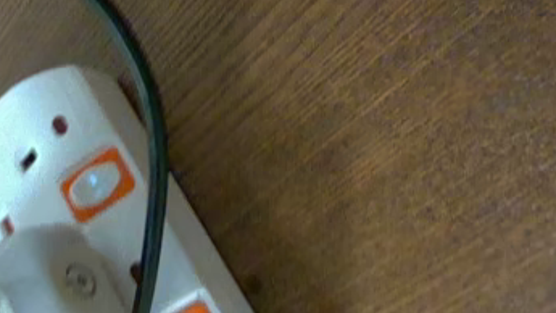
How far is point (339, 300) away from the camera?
5.80 inches

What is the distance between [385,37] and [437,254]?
59mm

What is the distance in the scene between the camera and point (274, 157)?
0.522ft

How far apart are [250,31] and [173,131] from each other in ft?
0.134

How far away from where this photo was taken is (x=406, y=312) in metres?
0.140

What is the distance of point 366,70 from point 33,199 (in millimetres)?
112

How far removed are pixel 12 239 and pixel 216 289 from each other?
0.057m

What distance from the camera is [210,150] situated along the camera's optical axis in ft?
0.552

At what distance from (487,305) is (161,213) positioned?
0.086 m

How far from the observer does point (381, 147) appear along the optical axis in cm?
14.7

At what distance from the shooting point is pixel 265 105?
16.2cm

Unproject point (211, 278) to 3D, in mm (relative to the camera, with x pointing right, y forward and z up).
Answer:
(-19, 148, -35)

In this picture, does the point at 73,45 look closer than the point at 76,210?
No

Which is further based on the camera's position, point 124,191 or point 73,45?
point 73,45

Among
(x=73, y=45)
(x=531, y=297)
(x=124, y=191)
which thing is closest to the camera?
(x=531, y=297)

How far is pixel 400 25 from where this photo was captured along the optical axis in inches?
5.81

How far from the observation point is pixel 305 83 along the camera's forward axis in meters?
0.157

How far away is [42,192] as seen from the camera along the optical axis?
6.38 inches

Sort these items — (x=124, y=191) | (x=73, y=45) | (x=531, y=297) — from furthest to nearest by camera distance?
1. (x=73, y=45)
2. (x=124, y=191)
3. (x=531, y=297)

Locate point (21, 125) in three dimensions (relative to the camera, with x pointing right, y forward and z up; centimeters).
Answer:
(-8.6, 16.9, 1.1)

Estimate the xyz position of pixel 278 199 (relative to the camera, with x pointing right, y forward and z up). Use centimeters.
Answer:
(0.0, 15.7, -1.3)

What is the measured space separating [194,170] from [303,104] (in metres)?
0.042
